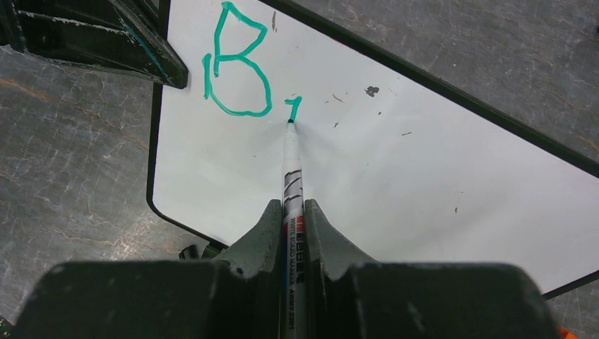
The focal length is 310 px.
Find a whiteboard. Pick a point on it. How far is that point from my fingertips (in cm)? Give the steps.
Where the fingertips would meet: pixel (295, 206), depth ≈ 14.9 cm
Whiteboard: pixel (431, 186), depth ≈ 18.0 cm
Ahead = object depth - fingertip depth = 18.0 - 14.9 = 3.1 cm
Right of the fingertips ≈ 8.0 cm
Down from the fingertips ≈ -0.8 cm
Distance = sqrt(ahead^2 + right^2 + down^2) = sqrt(3.1^2 + 8.0^2 + (-0.8)^2) = 8.6 cm
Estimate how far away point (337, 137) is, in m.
0.176
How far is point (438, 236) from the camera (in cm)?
20.2
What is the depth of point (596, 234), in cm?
17.2
